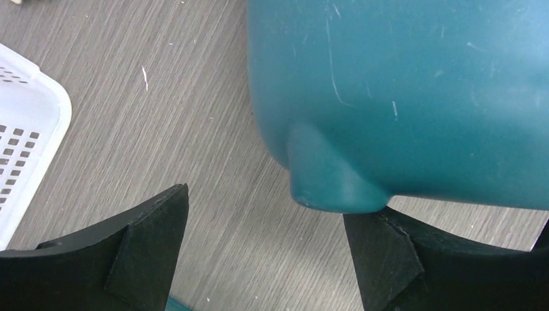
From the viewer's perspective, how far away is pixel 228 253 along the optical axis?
0.267m

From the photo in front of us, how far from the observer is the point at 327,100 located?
0.084 metres

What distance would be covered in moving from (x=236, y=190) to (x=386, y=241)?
18.8 cm

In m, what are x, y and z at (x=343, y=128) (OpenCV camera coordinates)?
(0.020, -0.008, 0.085)

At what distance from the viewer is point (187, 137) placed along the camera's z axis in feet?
0.911

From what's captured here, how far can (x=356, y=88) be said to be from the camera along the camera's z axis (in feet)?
0.262

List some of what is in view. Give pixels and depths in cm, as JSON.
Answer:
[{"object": "container", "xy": [402, 81], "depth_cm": 7.6}]

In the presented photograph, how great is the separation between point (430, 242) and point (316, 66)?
0.187 ft

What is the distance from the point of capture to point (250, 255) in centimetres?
26.4

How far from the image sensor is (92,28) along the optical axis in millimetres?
296

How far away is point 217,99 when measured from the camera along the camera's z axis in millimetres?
276

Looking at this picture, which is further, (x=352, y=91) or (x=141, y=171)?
(x=141, y=171)

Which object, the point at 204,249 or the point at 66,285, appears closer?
the point at 66,285

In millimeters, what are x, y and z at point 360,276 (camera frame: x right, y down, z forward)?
(36, 51, 122)

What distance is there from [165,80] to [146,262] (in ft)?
0.733

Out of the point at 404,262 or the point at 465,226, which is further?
the point at 465,226

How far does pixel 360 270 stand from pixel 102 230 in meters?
0.098

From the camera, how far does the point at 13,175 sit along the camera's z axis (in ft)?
0.912
